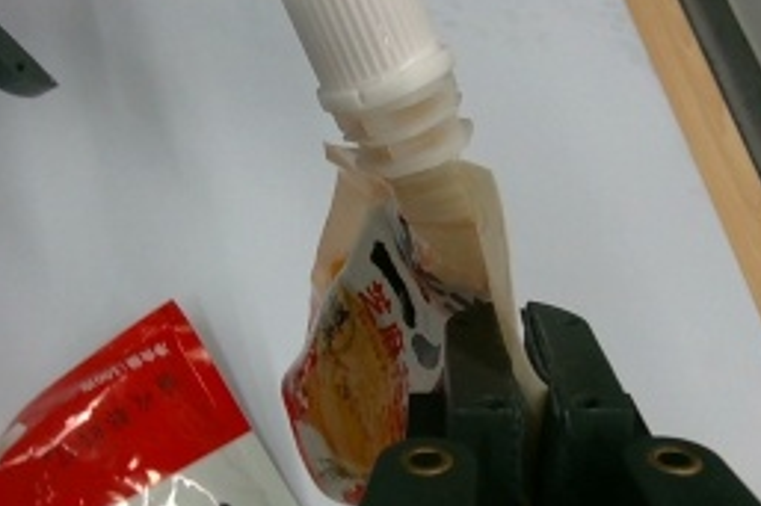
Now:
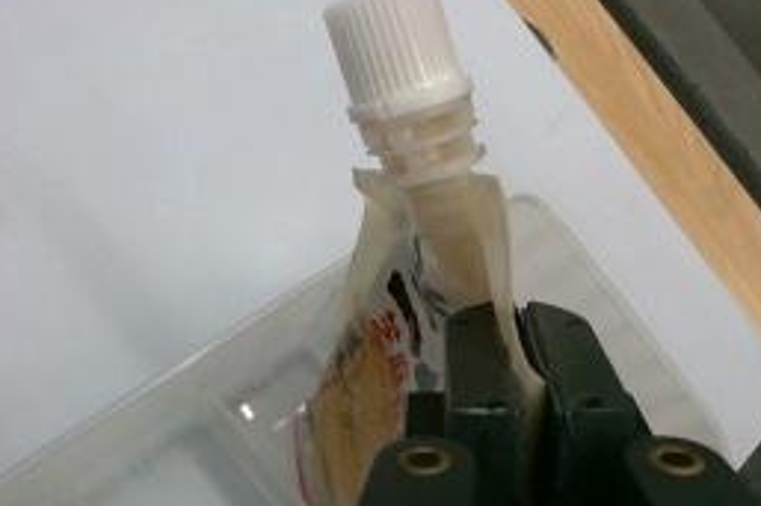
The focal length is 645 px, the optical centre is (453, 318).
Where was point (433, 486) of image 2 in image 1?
on the gripper
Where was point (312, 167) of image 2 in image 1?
out of view
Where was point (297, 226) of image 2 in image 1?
out of view
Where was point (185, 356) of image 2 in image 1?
out of view
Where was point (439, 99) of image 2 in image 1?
moved
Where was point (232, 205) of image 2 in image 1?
out of view
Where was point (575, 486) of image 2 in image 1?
on the gripper
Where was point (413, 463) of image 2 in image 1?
on the gripper
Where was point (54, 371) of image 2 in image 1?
out of view
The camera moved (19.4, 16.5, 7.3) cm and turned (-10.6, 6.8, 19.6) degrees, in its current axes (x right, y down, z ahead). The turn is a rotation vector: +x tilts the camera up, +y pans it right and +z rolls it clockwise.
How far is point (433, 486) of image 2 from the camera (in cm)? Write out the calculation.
Same point in image 1: it moves with the camera, so can't triangulate
Estimated depth ≈ 6.7 cm
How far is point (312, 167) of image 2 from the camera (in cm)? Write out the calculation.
Same point in image 1: out of view, so can't triangulate
Estimated depth ≈ 28.9 cm
